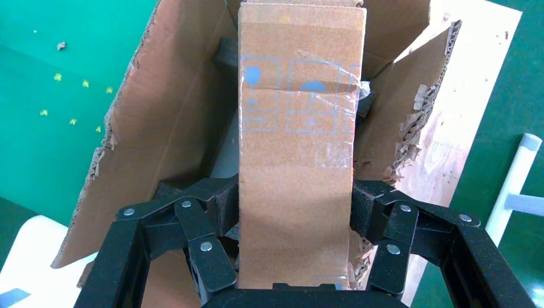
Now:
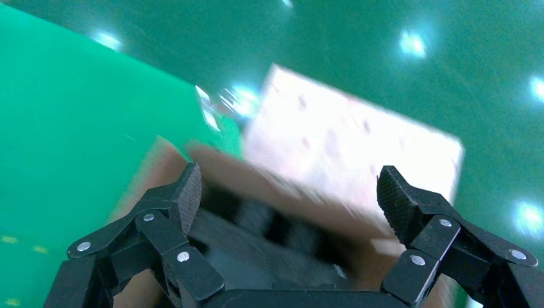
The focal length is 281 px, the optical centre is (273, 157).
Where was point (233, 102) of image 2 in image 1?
out of view
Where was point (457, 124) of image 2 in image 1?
out of view
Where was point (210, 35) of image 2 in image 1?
out of view
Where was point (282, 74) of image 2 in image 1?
out of view
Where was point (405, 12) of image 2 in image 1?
out of view
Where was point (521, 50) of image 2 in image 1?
out of view
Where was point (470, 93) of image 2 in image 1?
out of view
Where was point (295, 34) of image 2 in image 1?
out of view
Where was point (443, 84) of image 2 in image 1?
out of view
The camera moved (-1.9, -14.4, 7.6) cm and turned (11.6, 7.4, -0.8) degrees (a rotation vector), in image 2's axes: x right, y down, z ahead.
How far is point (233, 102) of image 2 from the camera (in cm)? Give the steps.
Same point in image 1: out of view, so can't triangulate
Depth ≈ 48.8 cm
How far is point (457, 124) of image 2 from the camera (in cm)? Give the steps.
Same point in image 1: out of view, so can't triangulate
Depth ≈ 50.4 cm
